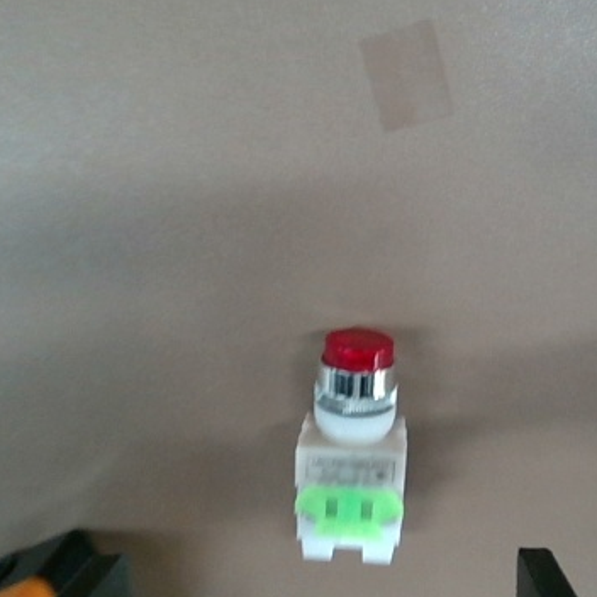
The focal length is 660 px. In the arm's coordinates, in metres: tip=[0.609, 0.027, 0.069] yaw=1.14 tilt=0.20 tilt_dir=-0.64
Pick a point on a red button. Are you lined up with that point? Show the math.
Red button: at (353, 448)
Spot straight below the gripper: (343, 462)
Error right in the picture: about 0.003 m
Error up in the picture: about 0.003 m
Picture right, in the arm's axes = (cos(yaw), sin(yaw)) = (cos(1.14), sin(1.14)) = (0.418, 0.909)
Picture up, in the arm's axes = (-sin(yaw), cos(yaw)) = (-0.909, 0.418)
Move = error right * picture right + error up * picture up = 0.003 * (0.418, 0.909) + 0.003 * (-0.909, 0.418) = (-0.001, 0.004) m
Goal = tip + move = (0.609, 0.027) + (-0.001, 0.004) = (0.608, 0.031) m
Distance to move = sqrt((-0.001)^2 + 0.004^2) = 0.004 m
Lined up (within 0.02 m)? 0.004 < 0.02, so yes
